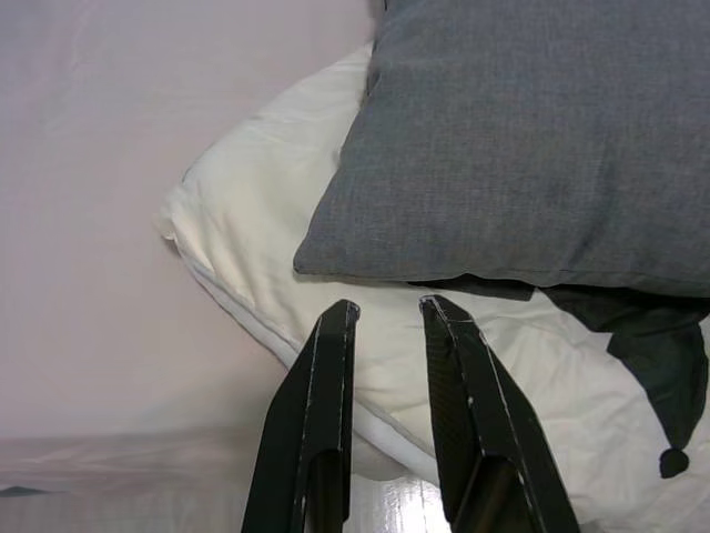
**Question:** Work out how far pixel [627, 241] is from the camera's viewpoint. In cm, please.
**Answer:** about 23 cm

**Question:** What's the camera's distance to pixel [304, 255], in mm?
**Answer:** about 249 mm

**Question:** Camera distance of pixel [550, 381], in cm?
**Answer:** about 27 cm

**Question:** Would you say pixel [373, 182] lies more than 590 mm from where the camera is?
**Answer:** no

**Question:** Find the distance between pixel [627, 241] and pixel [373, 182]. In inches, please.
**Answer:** about 5 in

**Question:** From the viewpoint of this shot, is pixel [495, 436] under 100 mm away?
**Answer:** yes

